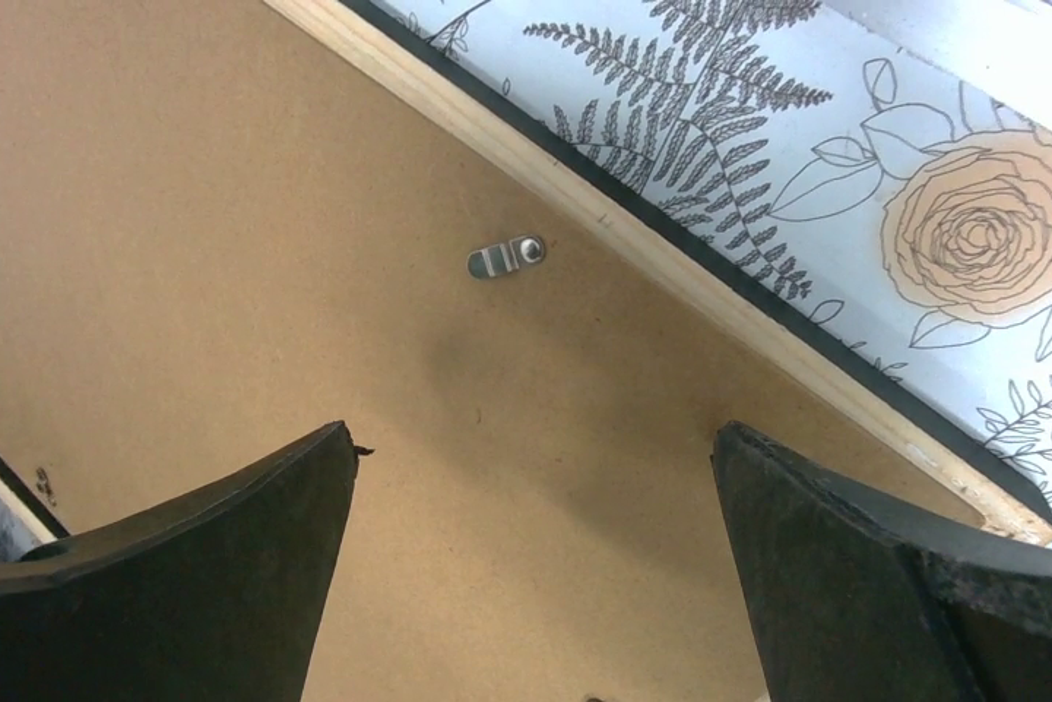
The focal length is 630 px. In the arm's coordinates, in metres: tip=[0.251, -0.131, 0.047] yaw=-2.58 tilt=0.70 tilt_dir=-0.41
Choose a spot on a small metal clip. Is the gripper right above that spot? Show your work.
Small metal clip: pixel (497, 259)
Going straight down, the gripper lands at: (574, 400)
Error right in the image ≈ -0.022 m
Error up in the image ≈ 0.037 m
Image right, in the arm's axes = (cos(yaw), sin(yaw)) = (cos(-2.58), sin(-2.58)) = (-0.846, -0.533)
Image up, in the arm's axes = (-sin(yaw), cos(yaw)) = (0.533, -0.846)
Move = error right × image right + error up × image up = -0.022 × (-0.846, -0.533) + 0.037 × (0.533, -0.846) = (0.038, -0.020) m
Target = tip + move = (0.251, -0.131) + (0.038, -0.020) = (0.289, -0.151) m
Distance to move = √(0.038² + (-0.020)²) = 0.043 m
Lined up (within 0.02 m)? 0.043 ≥ 0.02, so no
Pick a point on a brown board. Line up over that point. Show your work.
Brown board: pixel (205, 293)
Going straight down, the gripper lands at: (574, 400)
Error right in the image ≈ -0.149 m
Error up in the image ≈ 0.016 m
Image right, in the arm's axes = (cos(yaw), sin(yaw)) = (cos(-2.58), sin(-2.58)) = (-0.846, -0.533)
Image up, in the arm's axes = (-sin(yaw), cos(yaw)) = (0.533, -0.846)
Move = error right × image right + error up × image up = -0.149 × (-0.846, -0.533) + 0.016 × (0.533, -0.846) = (0.135, 0.066) m
Target = tip + move = (0.251, -0.131) + (0.135, 0.066) = (0.386, -0.065) m
Distance to move = √(0.135² + 0.066²) = 0.150 m
Lined up already (within 0.02 m)? 0.150 ≥ 0.02, so no
